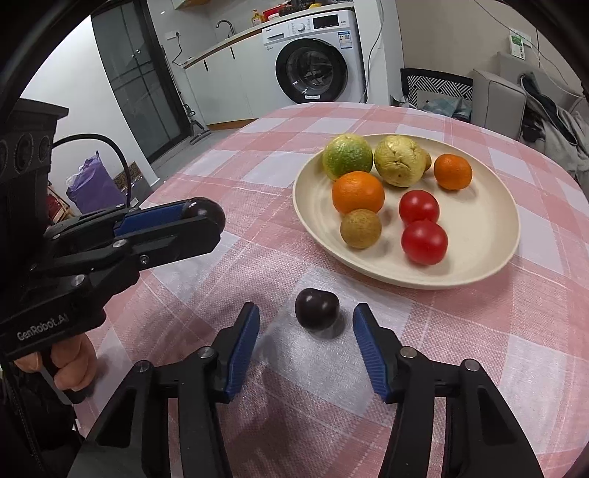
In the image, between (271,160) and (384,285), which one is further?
(271,160)

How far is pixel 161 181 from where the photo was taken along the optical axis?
133.1 cm

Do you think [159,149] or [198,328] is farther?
[159,149]

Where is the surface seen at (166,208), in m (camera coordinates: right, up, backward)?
(-0.081, 0.026, -0.112)

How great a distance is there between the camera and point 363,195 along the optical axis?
0.153 metres

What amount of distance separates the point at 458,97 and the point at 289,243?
1781 mm

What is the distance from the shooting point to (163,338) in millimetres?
142

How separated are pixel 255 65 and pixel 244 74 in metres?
0.156

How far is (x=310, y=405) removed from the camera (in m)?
0.102

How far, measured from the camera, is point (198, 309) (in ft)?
0.508

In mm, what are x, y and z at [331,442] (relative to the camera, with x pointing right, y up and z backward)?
(14, -98, -86)

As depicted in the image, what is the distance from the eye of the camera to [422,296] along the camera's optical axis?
5.06 inches

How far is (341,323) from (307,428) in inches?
2.58

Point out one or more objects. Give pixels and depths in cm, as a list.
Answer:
- small brown round fruit [361, 227]: 13.9 cm
- wide cream plate [489, 235]: 13.7 cm
- white washing machine [312, 70]: 115.2 cm
- green-yellow round fruit [348, 154]: 17.4 cm
- bumpy pale yellow fruit [400, 160]: 16.0 cm

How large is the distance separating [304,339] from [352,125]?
33.1 centimetres

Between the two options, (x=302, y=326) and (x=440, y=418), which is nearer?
(x=440, y=418)

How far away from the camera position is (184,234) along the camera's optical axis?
0.309 feet

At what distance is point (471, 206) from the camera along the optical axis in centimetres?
16.1
